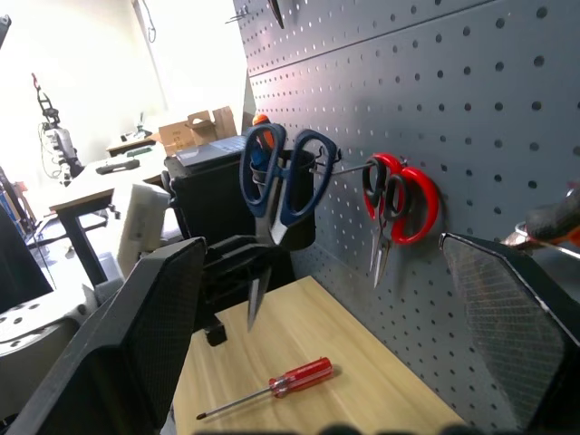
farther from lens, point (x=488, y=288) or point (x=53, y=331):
point (x=53, y=331)
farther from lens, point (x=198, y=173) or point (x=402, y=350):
point (x=198, y=173)
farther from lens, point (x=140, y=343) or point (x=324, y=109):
point (x=324, y=109)
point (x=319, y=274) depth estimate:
64 centimetres
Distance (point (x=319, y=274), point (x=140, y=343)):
59 centimetres
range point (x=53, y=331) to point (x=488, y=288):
22 centimetres
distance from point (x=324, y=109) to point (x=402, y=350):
31 centimetres
